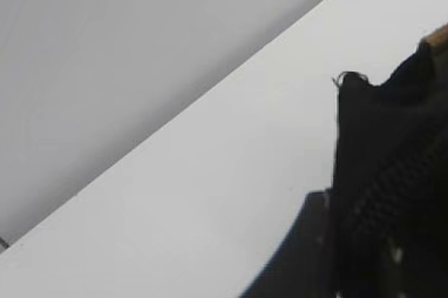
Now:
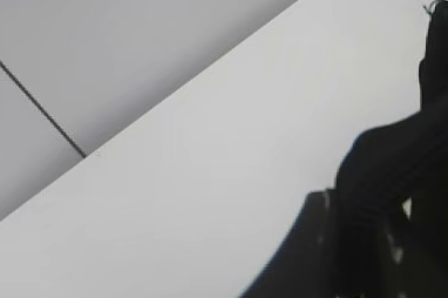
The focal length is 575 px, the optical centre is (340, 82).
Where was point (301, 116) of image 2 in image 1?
[243, 188]
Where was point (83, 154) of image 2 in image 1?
[6, 244]
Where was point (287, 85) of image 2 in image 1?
[228, 155]
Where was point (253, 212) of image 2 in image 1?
out of view
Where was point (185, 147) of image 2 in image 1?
[118, 229]
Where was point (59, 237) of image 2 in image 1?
out of view
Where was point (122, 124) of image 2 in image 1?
[49, 208]
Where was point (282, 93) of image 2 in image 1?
[222, 164]
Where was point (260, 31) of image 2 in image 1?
[200, 99]
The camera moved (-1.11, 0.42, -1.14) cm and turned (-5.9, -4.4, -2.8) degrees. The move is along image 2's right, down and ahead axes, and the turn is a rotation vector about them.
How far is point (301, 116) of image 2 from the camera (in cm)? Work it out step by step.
Same point in image 1: (243, 188)
Lens distortion: small
Without the rotation = (243, 188) rotated by (5.9, 4.4, 2.8) degrees = (285, 123)
Disparity in x = 285 - 301 = -16 px
Pixels from centre = 285 - 340 = -55 px
Depth = (focal length * move right - pixels from centre * move ahead) / disparity = (575 * (-1.11) - (-55) * (-1.14)) / (-16) = (-638.25 - 62.7) / (-16) = -700.95 / (-16) = 43.8 cm
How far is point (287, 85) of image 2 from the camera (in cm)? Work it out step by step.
Same point in image 1: (228, 155)
Lens distortion: small
Without the rotation = (228, 155) rotated by (5.9, 4.4, 2.8) degrees = (272, 91)
Disparity in x = 272 - 287 = -15 px
Pixels from centre = 272 - 340 = -68 px
Depth = (focal length * move right - pixels from centre * move ahead) / disparity = (575 * (-1.11) - (-68) * (-1.14)) / (-15) = (-638.25 - 77.52) / (-15) = -715.77 / (-15) = 47.7 cm
